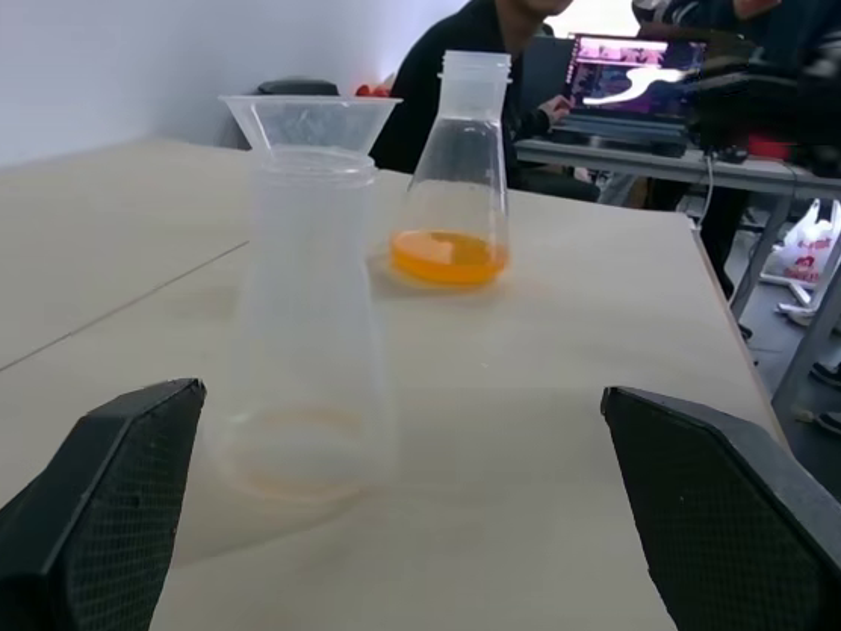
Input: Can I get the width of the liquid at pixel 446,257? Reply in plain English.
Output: Roughly 36 millimetres.
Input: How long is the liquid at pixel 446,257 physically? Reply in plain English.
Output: I'd put the liquid at pixel 446,257 at 88 millimetres.
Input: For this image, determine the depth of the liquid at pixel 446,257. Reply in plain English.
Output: Around 432 millimetres.
